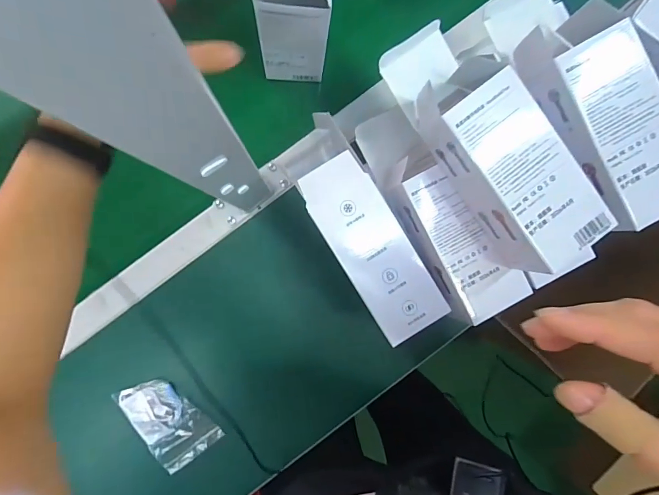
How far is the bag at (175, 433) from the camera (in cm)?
52.9
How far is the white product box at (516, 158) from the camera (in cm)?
35.7
